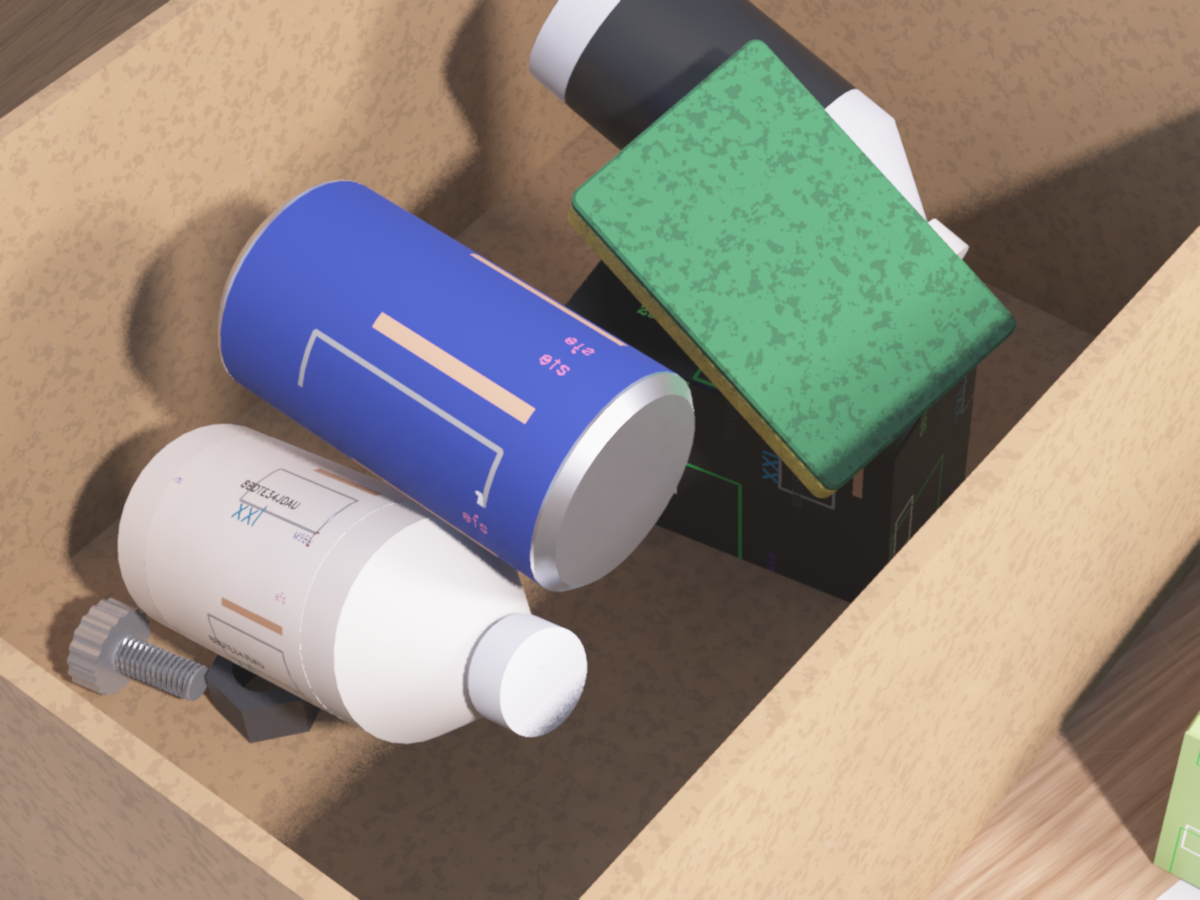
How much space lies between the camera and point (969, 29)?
0.782m

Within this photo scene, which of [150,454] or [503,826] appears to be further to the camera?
[150,454]

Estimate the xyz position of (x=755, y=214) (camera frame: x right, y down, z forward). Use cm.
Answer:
(4.4, -6.7, 67.4)

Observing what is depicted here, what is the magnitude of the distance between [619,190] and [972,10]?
0.557ft

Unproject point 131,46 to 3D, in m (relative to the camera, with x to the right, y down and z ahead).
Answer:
(-0.137, -0.118, 0.698)

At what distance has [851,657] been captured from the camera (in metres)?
0.544

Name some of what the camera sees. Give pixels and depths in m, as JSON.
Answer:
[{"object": "bolt", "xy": [128, 654], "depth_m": 0.735}, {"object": "sponge", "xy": [789, 268], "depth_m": 0.673}]

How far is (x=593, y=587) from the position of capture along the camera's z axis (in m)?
0.769

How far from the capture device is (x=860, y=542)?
2.411 feet

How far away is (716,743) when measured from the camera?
0.726 m

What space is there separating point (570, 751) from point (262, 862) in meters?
0.226

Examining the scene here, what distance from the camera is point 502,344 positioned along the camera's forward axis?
0.614m

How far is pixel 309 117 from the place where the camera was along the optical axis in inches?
30.68

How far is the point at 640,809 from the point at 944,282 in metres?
0.181

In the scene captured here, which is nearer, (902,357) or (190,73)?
(902,357)

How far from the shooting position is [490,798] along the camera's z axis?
0.717m

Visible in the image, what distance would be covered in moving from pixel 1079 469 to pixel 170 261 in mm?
302

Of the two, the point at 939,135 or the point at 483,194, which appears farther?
the point at 483,194
